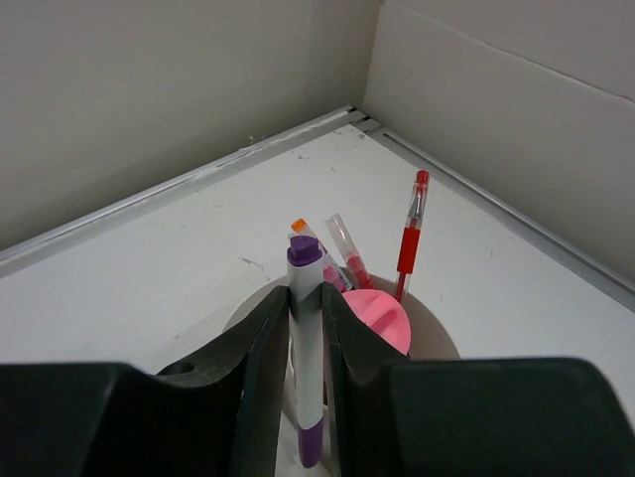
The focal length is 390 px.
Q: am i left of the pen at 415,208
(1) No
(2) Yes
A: (2) Yes
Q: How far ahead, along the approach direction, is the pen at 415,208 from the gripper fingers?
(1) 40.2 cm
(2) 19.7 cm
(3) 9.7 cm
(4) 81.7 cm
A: (3) 9.7 cm
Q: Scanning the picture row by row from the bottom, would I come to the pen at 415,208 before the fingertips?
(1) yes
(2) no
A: (2) no
